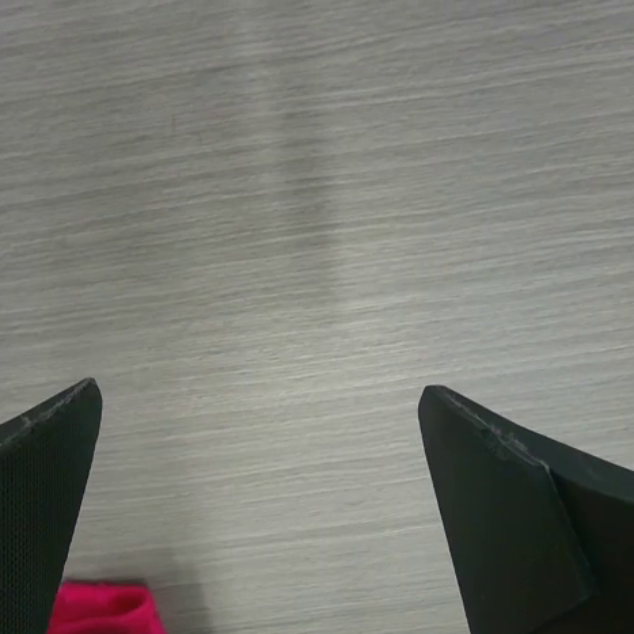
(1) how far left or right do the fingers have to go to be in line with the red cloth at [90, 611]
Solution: Left by 11.8 cm.
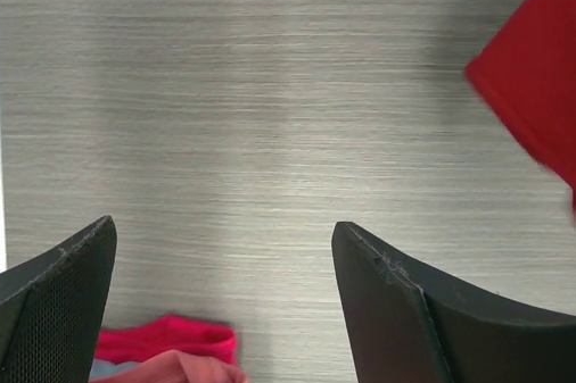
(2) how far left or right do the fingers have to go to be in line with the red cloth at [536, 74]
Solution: Right by 16.8 cm.
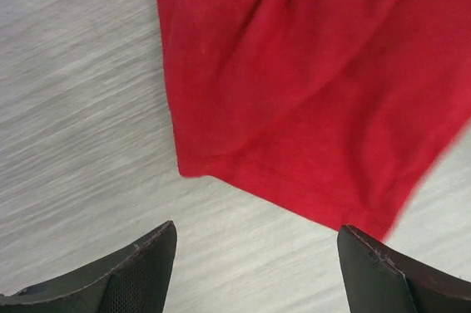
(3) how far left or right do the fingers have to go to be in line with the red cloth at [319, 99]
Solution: Right by 4.3 cm.
